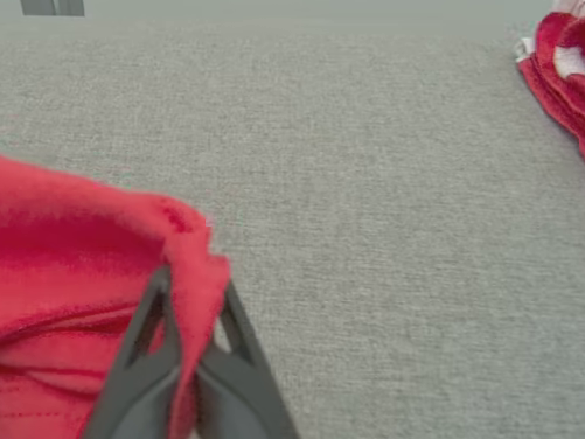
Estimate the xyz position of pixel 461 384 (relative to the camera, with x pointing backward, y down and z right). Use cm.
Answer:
(-18.3, 4.9, 4.9)

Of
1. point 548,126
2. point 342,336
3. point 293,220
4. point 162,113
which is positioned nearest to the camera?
point 342,336

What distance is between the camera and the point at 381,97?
1.001ft

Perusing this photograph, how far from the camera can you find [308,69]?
32.4 centimetres

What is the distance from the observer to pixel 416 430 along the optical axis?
0.170 m

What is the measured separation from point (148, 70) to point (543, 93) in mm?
200

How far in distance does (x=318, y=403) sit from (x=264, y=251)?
0.060 m

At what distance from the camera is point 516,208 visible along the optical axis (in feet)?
0.808

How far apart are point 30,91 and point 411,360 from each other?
219 mm

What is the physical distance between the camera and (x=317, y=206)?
0.762ft

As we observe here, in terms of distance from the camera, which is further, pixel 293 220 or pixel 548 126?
pixel 548 126

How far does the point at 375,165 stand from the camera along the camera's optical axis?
0.258 metres

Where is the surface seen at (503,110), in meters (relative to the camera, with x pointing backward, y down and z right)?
(-0.307, -0.053, 0.100)

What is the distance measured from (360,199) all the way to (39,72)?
7.21 inches

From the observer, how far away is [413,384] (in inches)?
7.09

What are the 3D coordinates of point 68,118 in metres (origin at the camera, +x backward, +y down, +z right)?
(-0.259, -0.048, -0.105)

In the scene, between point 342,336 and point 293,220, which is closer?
point 342,336

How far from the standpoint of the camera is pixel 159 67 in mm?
311

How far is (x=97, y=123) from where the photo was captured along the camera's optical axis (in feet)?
0.848

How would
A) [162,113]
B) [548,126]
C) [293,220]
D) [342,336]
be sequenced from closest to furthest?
[342,336] → [293,220] → [162,113] → [548,126]

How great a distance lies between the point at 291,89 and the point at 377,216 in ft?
0.332

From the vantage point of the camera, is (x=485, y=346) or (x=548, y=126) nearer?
(x=485, y=346)

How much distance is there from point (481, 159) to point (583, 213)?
0.143ft
